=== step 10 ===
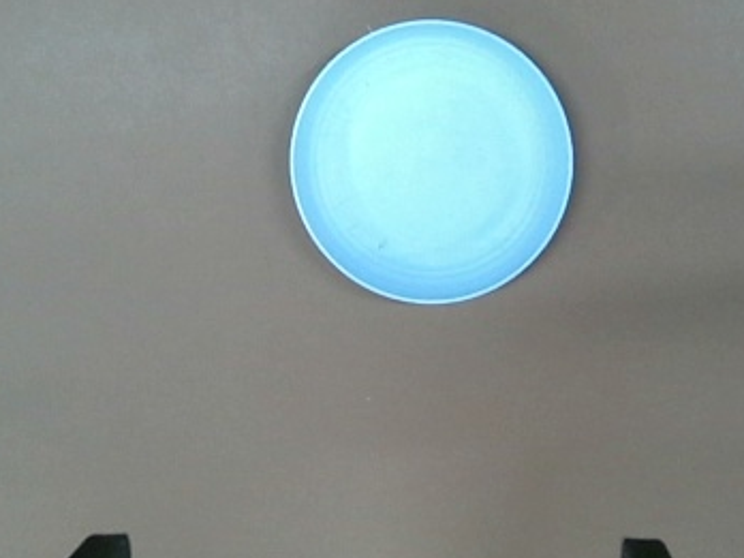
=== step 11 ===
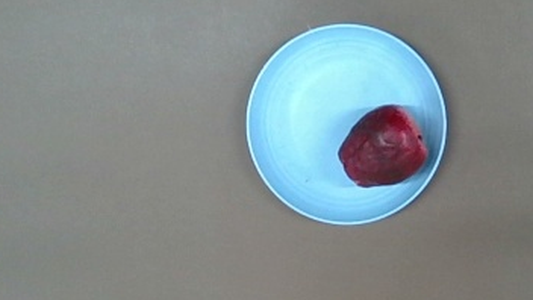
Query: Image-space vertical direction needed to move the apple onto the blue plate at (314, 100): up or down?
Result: Up
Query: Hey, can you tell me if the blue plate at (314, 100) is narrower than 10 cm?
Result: No
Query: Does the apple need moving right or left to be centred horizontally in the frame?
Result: Left
